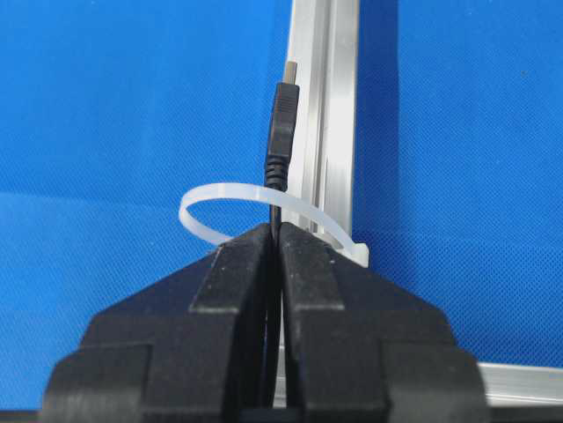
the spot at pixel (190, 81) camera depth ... 10.8 in
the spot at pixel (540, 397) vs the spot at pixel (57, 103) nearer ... the spot at pixel (540, 397)
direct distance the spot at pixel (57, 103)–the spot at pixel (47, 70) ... 0.8 in
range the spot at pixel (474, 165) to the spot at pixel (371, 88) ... 2.4 in
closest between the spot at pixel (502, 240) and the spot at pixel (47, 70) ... the spot at pixel (502, 240)
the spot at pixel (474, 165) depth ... 10.0 in
